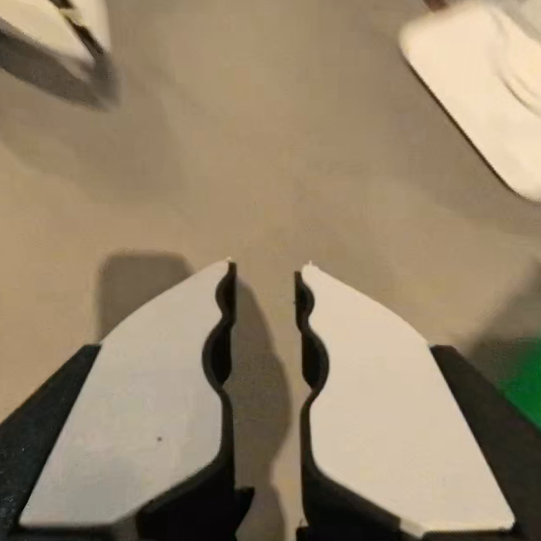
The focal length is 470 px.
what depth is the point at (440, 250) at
330mm

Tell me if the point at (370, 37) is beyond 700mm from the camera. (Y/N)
N

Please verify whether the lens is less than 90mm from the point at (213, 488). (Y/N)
Y

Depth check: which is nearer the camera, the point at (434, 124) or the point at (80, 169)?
the point at (80, 169)

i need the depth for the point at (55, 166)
276mm

